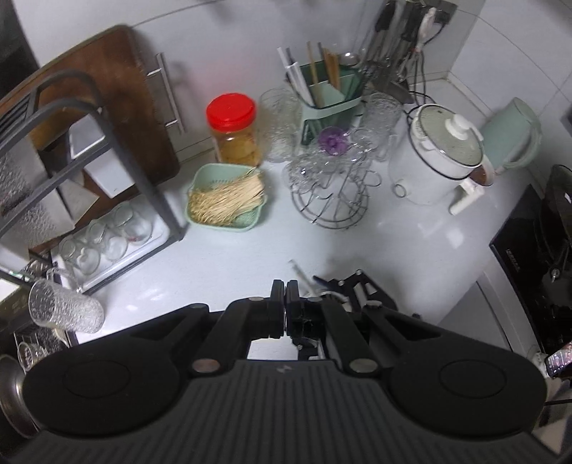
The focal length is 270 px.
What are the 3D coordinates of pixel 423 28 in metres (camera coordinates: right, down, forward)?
(0.272, -0.389, 0.372)

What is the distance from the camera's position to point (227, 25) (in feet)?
1.138

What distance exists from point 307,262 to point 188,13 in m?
0.486

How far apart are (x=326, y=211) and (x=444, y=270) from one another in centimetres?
30.3

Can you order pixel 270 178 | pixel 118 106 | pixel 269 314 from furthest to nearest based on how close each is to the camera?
pixel 270 178 → pixel 118 106 → pixel 269 314

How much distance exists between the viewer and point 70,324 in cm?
33.8

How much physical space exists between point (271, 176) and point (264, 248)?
0.540ft

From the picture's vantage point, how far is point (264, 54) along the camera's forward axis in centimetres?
44.0

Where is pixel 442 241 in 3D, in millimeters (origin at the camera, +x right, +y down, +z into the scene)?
(368, 39, 557)

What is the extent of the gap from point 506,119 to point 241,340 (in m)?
0.885

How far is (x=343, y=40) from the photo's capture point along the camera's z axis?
497 millimetres

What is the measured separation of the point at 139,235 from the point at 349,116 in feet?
1.687

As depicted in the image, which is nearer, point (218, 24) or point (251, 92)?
point (218, 24)

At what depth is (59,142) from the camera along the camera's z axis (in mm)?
237

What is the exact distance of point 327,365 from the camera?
0.062 metres

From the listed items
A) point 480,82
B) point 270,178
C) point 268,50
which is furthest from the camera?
point 480,82

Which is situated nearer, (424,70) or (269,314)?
(269,314)

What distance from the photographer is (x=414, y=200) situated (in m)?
0.576

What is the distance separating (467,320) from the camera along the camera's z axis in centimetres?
53.3

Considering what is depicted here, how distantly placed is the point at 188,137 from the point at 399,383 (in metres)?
0.572

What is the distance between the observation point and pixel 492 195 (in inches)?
25.13

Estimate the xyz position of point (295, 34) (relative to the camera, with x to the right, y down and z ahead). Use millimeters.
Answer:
(20, -372, 431)
